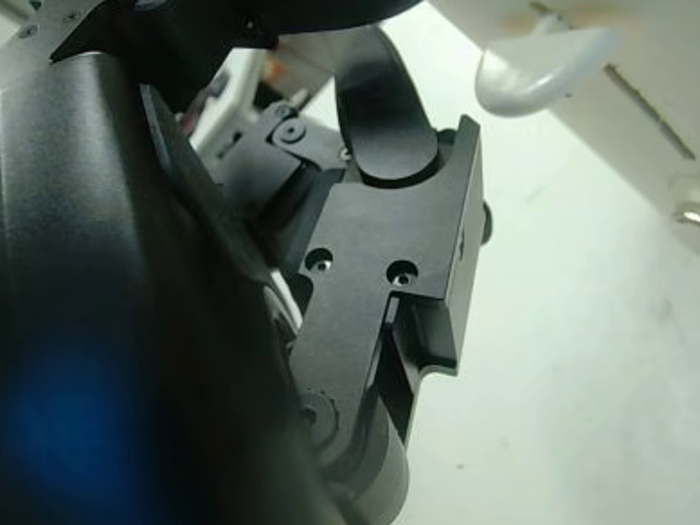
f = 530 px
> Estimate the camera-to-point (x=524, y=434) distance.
About 24.7 centimetres.
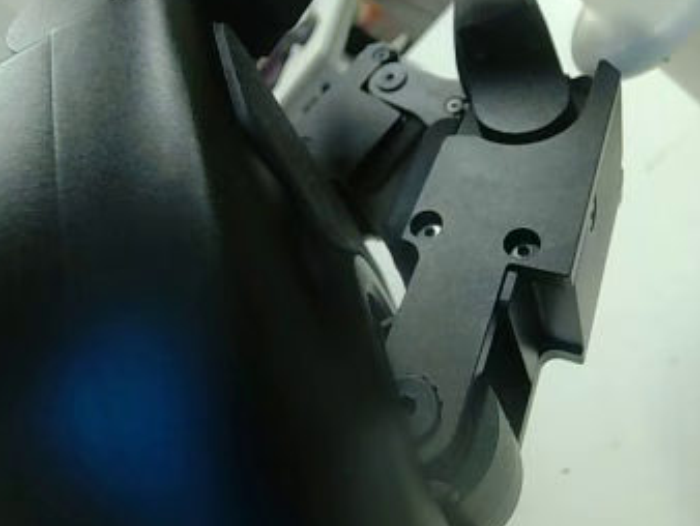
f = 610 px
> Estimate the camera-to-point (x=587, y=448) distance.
About 25.9 centimetres.
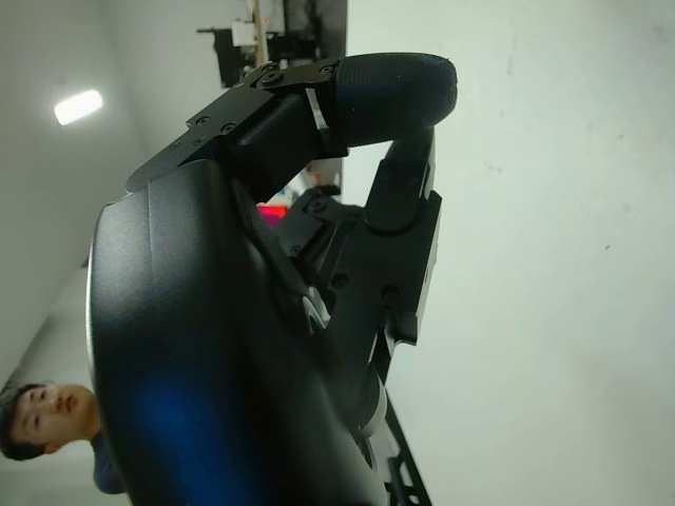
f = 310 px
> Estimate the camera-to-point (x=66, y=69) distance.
About 278.0 centimetres.
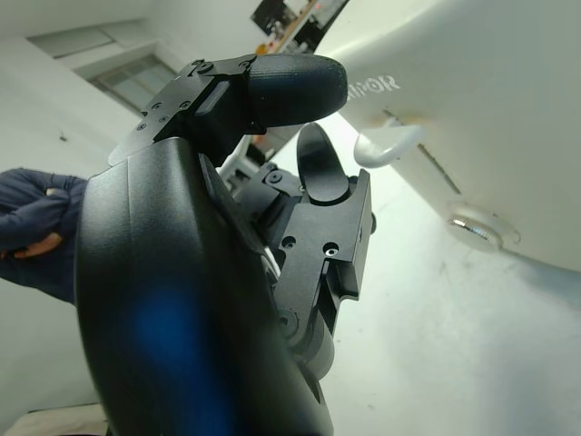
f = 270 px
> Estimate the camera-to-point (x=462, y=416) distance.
About 15.3 centimetres.
